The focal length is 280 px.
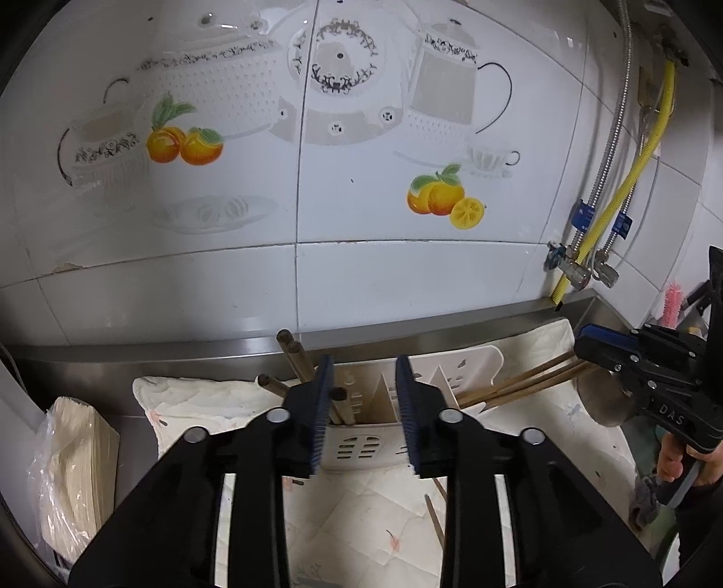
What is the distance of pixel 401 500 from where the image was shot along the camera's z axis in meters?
0.254

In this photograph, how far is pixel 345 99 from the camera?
175mm

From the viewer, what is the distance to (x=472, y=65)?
0.174 meters

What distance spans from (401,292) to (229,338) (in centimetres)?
20.1

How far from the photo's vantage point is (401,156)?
0.218m

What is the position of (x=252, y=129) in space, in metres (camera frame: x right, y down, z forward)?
(-0.083, -0.121, 0.169)

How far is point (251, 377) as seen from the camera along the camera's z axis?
10.87 inches

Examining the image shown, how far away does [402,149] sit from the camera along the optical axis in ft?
0.703

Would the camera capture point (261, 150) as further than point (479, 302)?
No

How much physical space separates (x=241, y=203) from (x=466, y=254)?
248mm

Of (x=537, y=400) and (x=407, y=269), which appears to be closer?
(x=407, y=269)

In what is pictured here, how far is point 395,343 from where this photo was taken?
0.325m

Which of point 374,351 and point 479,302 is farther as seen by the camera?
point 479,302

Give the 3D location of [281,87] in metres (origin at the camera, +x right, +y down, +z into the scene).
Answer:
(-0.060, -0.149, 0.156)

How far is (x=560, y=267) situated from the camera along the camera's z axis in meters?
0.357

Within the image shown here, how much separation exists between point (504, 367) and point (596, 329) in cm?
29.2

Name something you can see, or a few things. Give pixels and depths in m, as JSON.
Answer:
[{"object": "steel table", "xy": [407, 337], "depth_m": 0.328}, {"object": "quilted cloth", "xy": [217, 398], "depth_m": 0.255}, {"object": "white utensil caddy", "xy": [361, 445], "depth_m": 0.224}]

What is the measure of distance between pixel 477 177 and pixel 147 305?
1.192 feet
